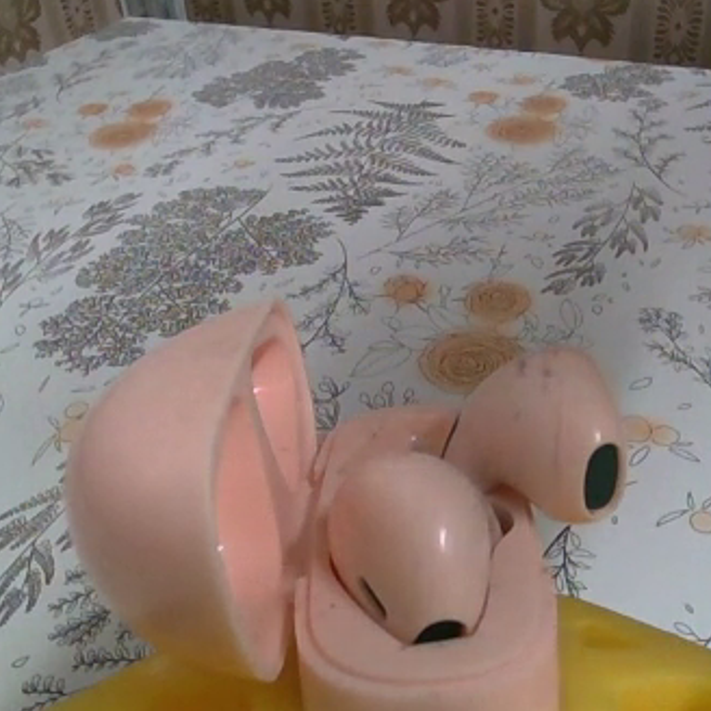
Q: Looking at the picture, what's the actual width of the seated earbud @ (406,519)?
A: 1.2 centimetres
